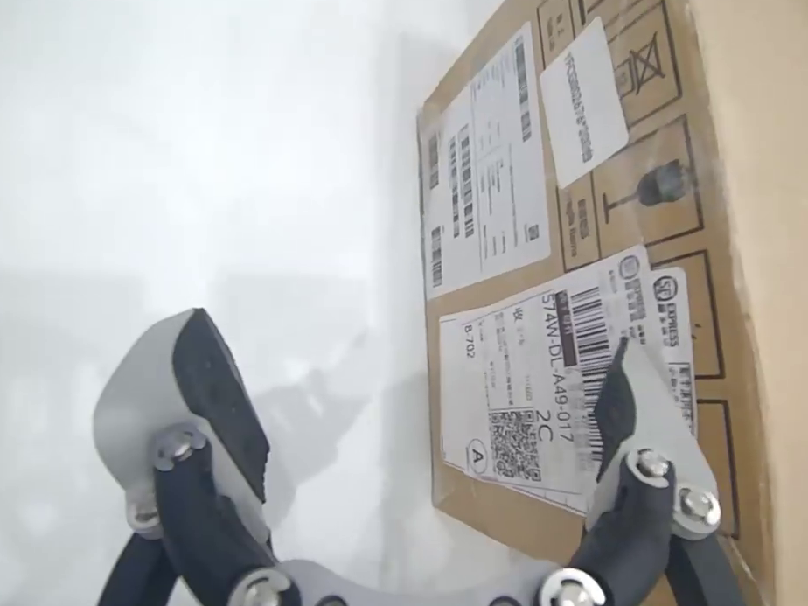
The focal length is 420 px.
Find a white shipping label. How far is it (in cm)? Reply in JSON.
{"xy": [484, 202], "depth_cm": 18.5}
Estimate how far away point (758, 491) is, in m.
0.091
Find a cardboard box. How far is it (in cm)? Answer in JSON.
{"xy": [764, 170], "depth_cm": 10.8}
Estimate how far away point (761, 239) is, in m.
0.102
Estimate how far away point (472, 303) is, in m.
0.191
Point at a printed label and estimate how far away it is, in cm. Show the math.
Position in the image: (524, 365)
Endpoints: (546, 283), (556, 493)
Size in pixels = √((556 - 546)² + (493 - 283)²) = 210 px
Physical size ≈ 7.4 cm
Distance from the camera = focal length · physical size / size in pixels = 420 · 7.4 / 210 = 14.8 cm
